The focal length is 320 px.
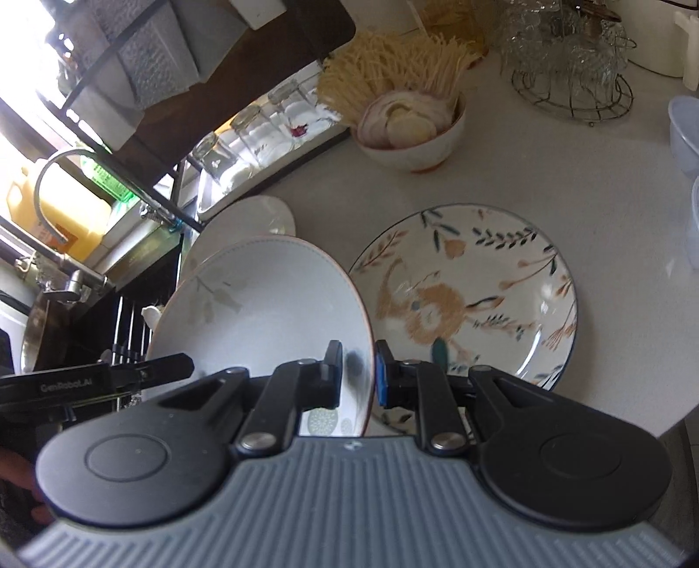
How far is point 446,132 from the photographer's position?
0.838ft

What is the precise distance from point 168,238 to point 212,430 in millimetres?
548

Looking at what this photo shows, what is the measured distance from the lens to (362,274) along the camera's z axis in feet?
0.89

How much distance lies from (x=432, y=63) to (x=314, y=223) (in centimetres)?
21.6

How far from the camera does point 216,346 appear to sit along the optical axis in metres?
0.20

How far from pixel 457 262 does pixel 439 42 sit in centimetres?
23.4

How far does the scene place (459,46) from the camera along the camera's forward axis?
25.9 cm

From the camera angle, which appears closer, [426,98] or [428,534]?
[428,534]

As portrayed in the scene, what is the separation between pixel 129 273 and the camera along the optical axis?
1.747 ft

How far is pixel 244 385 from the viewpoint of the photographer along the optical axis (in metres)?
0.08

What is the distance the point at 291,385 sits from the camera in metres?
0.08

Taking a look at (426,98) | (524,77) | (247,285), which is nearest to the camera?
(247,285)

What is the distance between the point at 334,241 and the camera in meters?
0.33

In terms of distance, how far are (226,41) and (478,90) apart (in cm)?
31.8

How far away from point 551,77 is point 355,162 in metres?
0.26

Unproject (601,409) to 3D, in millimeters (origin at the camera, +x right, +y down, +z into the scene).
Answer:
(176, 100, 161)

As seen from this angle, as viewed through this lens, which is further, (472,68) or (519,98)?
(472,68)

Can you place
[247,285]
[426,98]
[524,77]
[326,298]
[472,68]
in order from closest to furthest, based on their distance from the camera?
1. [326,298]
2. [247,285]
3. [426,98]
4. [524,77]
5. [472,68]

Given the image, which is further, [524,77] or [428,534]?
[524,77]

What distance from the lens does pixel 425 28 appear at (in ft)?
1.17

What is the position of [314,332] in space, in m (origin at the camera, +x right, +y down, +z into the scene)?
(-0.021, 0.036, 0.174)

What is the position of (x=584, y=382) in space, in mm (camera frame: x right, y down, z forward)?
(165, 82, 176)

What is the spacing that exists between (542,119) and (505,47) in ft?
0.31
